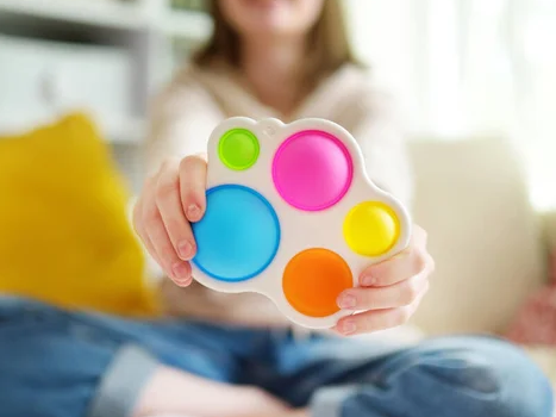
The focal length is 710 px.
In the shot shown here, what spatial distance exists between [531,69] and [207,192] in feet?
3.62

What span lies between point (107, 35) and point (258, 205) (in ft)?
4.31

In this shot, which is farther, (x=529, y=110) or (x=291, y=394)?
(x=529, y=110)

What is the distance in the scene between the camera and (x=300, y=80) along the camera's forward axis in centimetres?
107

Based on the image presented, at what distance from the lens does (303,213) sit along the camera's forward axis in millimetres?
495

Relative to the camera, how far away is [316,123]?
18.9 inches

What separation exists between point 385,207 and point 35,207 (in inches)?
29.3

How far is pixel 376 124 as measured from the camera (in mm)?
879

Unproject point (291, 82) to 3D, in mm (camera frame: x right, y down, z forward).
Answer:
(20, -188, 1066)

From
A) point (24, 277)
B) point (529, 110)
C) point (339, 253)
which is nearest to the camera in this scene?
point (339, 253)

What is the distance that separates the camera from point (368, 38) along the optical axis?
1.78m

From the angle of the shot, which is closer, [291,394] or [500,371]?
[500,371]

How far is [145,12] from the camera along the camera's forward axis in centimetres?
160

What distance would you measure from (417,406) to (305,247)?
214 millimetres

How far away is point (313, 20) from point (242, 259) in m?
0.68

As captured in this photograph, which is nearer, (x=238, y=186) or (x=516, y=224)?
(x=238, y=186)

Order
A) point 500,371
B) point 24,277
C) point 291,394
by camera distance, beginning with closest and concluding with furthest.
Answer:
point 500,371 < point 291,394 < point 24,277

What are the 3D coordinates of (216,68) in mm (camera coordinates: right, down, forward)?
(-93, -210, 1069)

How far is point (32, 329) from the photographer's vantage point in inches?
29.4

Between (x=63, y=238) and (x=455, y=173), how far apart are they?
2.05ft

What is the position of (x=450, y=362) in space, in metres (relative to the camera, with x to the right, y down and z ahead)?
(0.15, 0.14, 0.63)

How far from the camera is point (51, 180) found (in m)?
1.10

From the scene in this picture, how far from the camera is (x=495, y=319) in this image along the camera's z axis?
3.54ft
